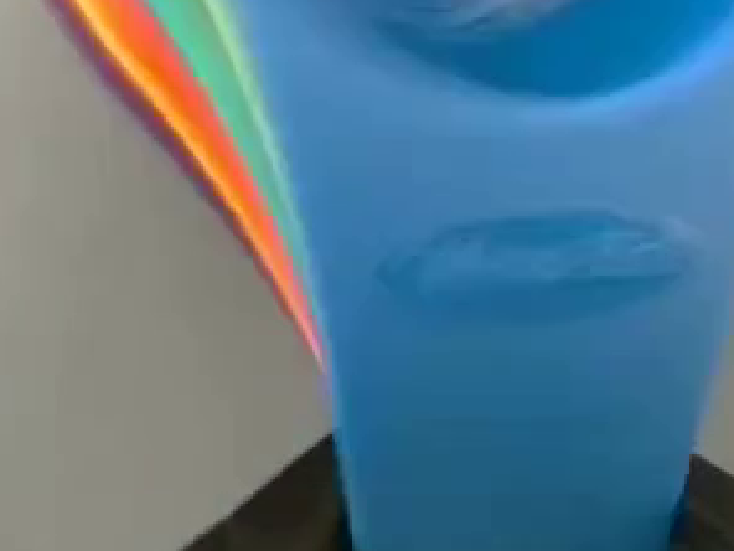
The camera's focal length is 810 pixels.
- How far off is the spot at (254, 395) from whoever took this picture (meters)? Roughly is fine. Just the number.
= 0.13
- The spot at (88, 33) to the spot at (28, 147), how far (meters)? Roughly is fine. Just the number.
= 0.02
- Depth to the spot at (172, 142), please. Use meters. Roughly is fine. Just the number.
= 0.13
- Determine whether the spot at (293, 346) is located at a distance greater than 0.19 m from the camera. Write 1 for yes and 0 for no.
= 0
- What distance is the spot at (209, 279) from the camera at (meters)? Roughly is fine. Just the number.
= 0.13
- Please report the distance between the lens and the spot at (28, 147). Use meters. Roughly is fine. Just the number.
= 0.13
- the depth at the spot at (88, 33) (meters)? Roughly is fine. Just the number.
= 0.12
